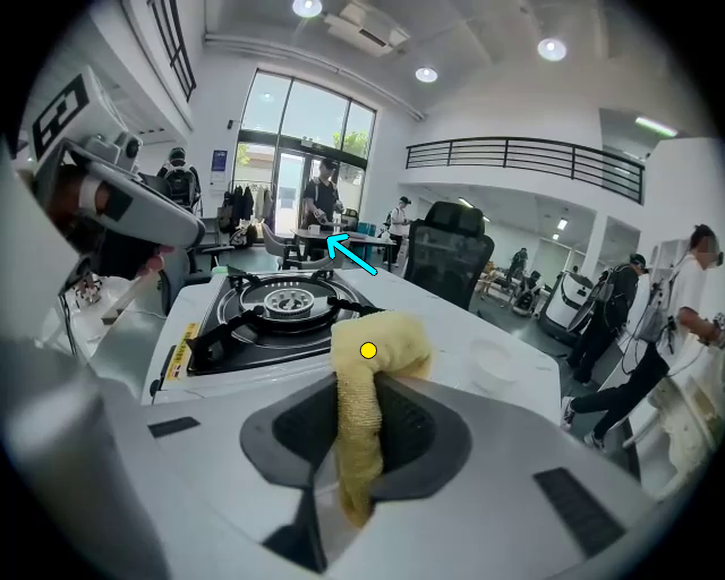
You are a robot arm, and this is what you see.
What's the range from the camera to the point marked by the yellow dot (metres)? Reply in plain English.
The camera is separated from the point marked by the yellow dot by 0.10 metres.

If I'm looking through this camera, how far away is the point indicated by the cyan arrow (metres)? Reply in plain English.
The camera is separated from the point indicated by the cyan arrow by 1.54 metres.

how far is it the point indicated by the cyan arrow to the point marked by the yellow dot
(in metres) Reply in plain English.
The point indicated by the cyan arrow and the point marked by the yellow dot are 1.55 metres apart.

